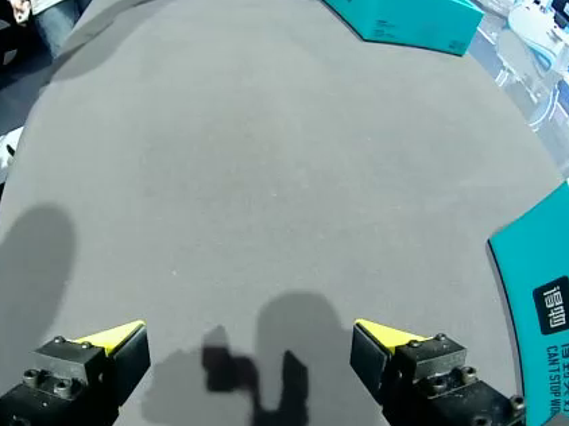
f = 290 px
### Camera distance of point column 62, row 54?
40.3 centimeters or so.

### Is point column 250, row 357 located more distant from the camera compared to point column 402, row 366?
Yes

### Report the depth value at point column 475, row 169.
34.2 centimeters.

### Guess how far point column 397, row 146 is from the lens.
Point column 397, row 146 sits about 33.8 centimeters away.

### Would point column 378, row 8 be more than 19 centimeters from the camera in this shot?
Yes

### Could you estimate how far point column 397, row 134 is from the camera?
Around 34.9 centimeters.

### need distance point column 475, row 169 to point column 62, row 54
Somewhere around 79.1 centimeters.

